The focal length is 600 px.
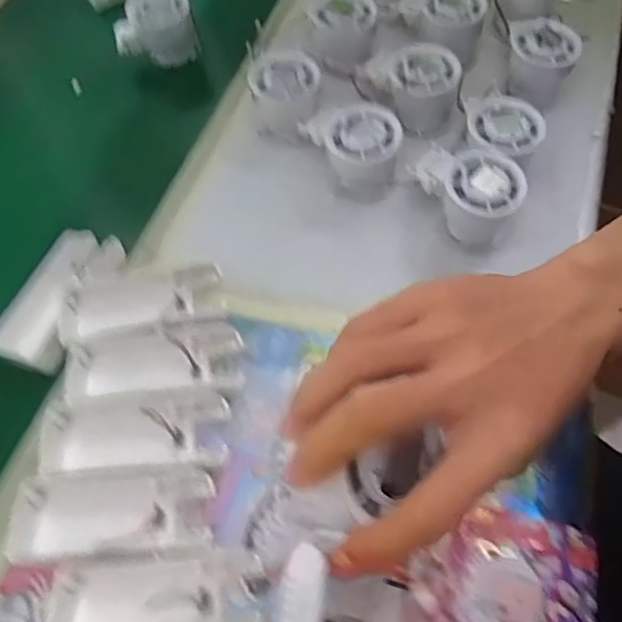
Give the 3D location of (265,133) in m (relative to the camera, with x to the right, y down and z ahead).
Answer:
(-0.038, -0.155, 0.518)

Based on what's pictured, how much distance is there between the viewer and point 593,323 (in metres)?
0.251

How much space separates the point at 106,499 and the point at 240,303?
15.8 centimetres

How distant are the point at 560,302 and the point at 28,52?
37.24 inches

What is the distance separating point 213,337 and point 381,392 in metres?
0.224

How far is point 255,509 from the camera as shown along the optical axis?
381 mm

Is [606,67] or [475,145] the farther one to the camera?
[606,67]

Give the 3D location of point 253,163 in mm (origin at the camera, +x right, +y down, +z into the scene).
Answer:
(-48, -129, 517)

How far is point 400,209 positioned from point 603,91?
24.1 cm

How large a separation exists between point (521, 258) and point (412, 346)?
0.267 meters

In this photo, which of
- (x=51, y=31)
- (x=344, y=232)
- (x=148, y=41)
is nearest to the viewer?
(x=344, y=232)

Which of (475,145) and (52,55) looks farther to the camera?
(52,55)

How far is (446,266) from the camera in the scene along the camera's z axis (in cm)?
47.0

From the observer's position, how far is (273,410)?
0.407 m

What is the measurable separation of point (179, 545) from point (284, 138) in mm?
325

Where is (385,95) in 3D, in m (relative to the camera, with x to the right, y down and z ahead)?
(0.068, -0.192, 0.521)

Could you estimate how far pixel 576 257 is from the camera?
26.3cm

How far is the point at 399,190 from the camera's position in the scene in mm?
455

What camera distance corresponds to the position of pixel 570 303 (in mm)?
251

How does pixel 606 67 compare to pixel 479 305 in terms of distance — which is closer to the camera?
pixel 479 305

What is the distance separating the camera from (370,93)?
52.4cm

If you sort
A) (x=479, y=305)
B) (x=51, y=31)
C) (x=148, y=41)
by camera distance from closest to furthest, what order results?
(x=479, y=305) → (x=148, y=41) → (x=51, y=31)

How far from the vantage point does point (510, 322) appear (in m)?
0.240
